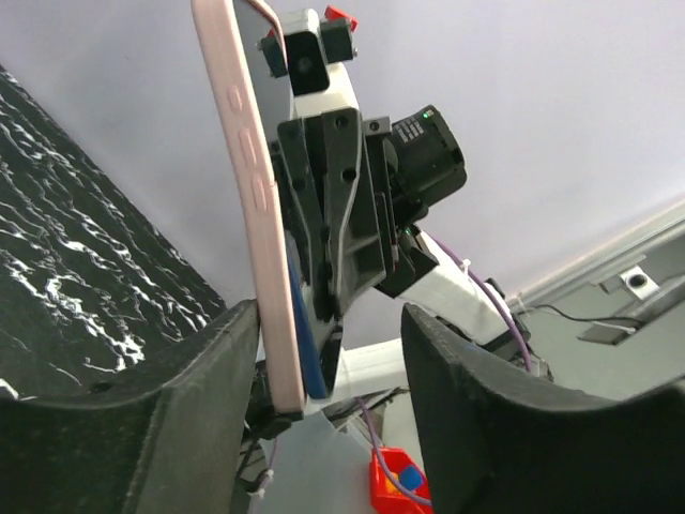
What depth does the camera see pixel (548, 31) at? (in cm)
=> Maybe 59.6 centimetres.
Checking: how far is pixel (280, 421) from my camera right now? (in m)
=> 0.516 metres from the camera.
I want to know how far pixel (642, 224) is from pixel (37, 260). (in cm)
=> Around 94.3 centimetres, point to point.
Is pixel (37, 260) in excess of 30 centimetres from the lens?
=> yes
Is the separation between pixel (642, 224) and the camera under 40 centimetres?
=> no
